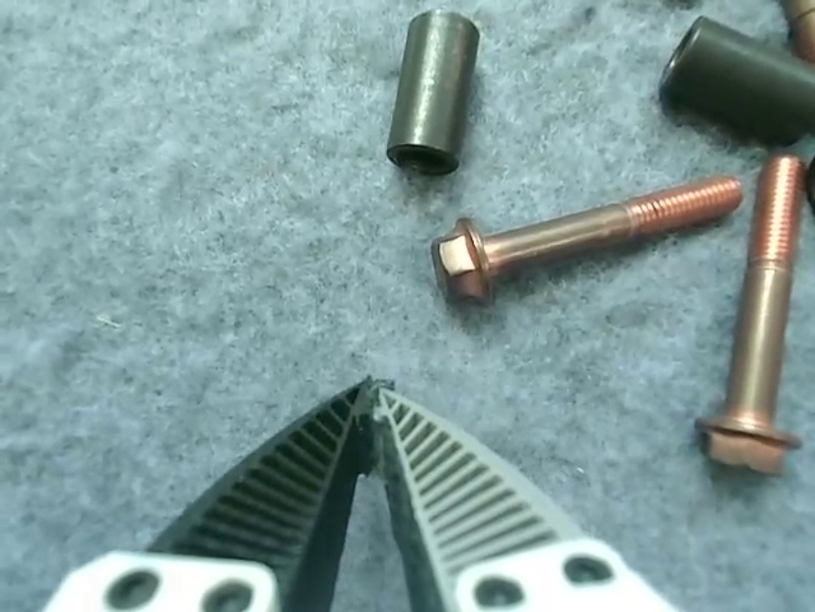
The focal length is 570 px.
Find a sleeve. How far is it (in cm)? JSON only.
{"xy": [434, 91], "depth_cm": 13.3}
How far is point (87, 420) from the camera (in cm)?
14.1
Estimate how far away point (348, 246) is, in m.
0.144
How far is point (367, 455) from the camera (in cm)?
11.8
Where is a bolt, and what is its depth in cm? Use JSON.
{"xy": [581, 233], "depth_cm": 13.3}
